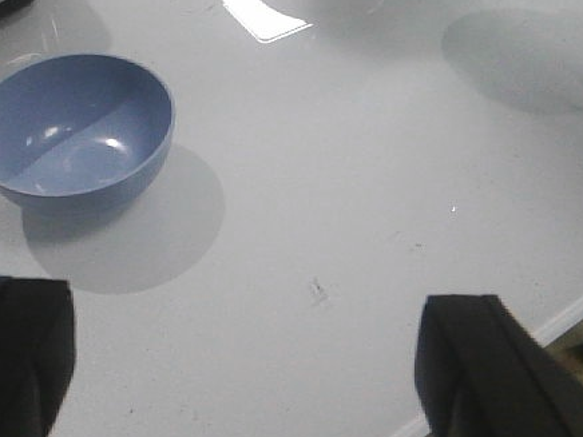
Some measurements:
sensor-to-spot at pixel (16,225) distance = 441 millimetres
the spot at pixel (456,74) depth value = 551 millimetres
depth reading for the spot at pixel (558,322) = 417 millimetres
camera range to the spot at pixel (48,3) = 593 millimetres
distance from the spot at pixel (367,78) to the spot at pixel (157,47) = 184 millimetres
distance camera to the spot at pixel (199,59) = 552 millimetres
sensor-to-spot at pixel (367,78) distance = 544 millimetres
